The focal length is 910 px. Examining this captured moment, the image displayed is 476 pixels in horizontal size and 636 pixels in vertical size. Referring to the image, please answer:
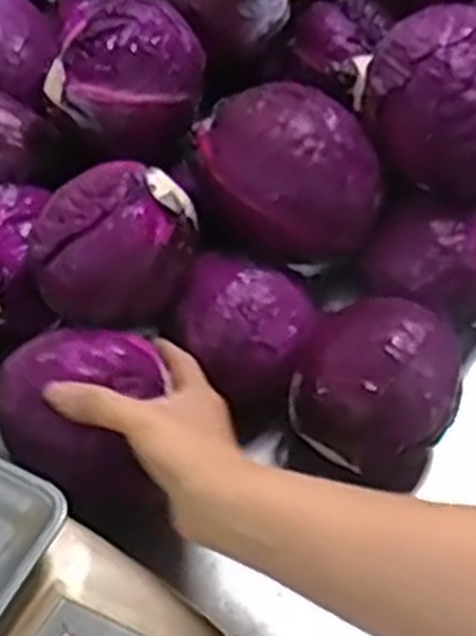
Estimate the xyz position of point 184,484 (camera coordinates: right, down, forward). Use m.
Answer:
(-0.027, 0.084, 0.460)

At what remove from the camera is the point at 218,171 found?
55.5 centimetres

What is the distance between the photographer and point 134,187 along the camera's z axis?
0.522m

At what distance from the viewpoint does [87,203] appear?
0.512 m

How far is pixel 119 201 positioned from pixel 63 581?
0.208 m

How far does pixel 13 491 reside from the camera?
0.445 m

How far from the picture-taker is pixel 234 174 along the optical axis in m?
0.553

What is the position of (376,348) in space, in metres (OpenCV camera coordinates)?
(0.080, 0.018, 0.531)

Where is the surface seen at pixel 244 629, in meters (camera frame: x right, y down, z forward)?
(0.003, 0.175, 0.515)

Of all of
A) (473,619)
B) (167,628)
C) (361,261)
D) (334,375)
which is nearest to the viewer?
(473,619)

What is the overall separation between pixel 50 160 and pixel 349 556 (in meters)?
0.346

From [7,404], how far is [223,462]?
0.419 feet

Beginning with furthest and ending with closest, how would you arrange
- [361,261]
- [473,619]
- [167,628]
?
[361,261], [167,628], [473,619]

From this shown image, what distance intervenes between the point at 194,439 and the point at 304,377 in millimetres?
112

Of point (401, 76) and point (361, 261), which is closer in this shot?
point (401, 76)

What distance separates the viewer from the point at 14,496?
443mm

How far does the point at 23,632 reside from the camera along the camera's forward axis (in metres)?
0.435

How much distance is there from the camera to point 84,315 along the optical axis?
518 mm

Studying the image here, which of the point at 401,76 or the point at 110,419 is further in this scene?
the point at 401,76

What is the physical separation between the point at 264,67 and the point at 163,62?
0.418ft

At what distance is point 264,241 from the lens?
56.7cm

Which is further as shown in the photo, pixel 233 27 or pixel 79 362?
pixel 233 27

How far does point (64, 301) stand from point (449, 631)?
0.878ft
